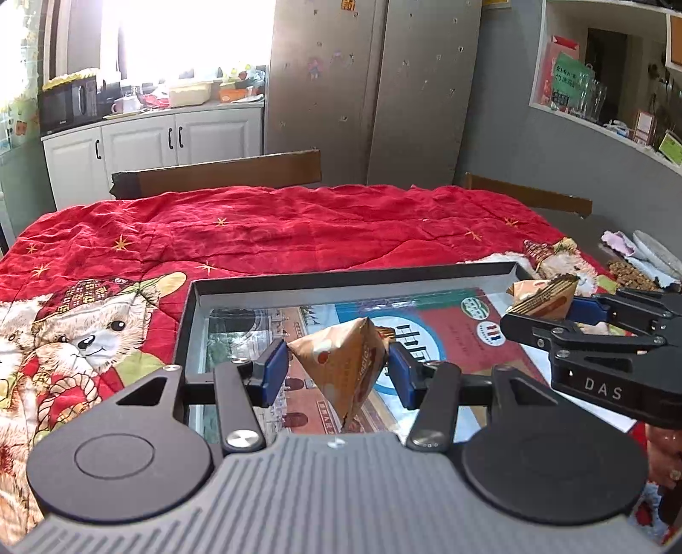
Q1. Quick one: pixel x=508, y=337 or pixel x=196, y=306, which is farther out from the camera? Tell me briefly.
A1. pixel x=196, y=306

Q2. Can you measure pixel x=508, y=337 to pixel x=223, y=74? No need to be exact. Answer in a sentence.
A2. I'd say 196 cm.

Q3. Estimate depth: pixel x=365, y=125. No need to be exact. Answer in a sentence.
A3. The camera is 125 cm from pixel x=365, y=125.

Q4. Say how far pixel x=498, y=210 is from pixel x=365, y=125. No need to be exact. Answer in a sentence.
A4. The distance is about 90 cm.

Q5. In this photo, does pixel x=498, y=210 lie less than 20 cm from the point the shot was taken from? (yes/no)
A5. No.

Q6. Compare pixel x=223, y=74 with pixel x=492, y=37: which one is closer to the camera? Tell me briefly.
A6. Should be pixel x=492, y=37.

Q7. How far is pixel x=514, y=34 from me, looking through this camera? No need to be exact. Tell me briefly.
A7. 95 cm, roughly.

